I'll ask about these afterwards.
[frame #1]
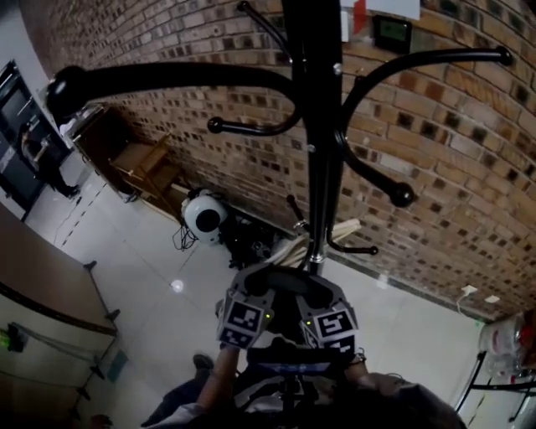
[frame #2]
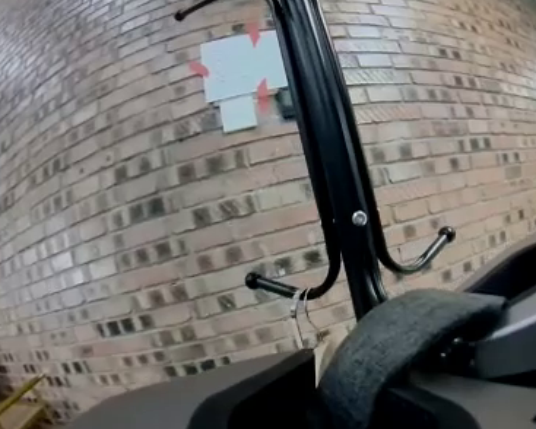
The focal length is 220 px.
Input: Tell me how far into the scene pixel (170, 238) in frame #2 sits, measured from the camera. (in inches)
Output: 23.3 inches
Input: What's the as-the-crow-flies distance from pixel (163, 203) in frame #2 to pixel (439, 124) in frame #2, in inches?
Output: 33.2 inches
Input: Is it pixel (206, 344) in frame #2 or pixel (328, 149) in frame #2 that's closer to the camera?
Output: pixel (328, 149) in frame #2
